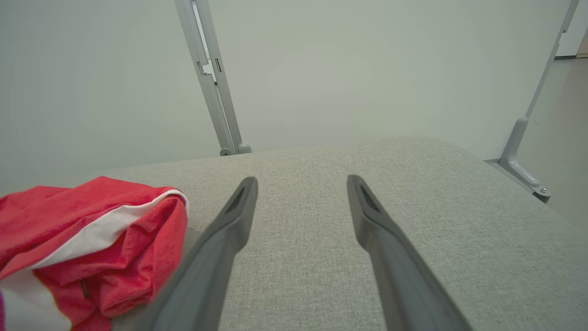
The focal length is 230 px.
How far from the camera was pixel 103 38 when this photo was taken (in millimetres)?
560

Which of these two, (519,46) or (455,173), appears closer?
(455,173)

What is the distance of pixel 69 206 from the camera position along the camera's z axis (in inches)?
7.88

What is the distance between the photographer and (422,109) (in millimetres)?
704

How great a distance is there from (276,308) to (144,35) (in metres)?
0.69

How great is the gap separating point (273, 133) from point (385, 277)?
2.242 feet

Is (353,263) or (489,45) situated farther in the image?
(489,45)

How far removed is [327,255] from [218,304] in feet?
0.54

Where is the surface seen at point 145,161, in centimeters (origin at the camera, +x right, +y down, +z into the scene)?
(-49.2, -1.3, 74.9)

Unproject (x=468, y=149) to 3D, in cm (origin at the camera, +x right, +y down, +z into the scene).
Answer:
(61.5, -5.6, 78.3)

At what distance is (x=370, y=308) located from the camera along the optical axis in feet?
0.58

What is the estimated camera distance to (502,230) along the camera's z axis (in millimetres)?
224

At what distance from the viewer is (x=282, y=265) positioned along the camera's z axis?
0.698 ft

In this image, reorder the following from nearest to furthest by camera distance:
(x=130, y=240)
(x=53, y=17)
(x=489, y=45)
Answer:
(x=130, y=240) → (x=53, y=17) → (x=489, y=45)

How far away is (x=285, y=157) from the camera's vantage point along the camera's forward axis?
39.8 centimetres

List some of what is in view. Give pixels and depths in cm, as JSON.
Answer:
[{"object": "garment", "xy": [92, 220], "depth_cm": 16.7}]

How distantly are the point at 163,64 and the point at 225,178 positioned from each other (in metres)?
0.45

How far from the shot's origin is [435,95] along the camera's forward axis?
2.234ft
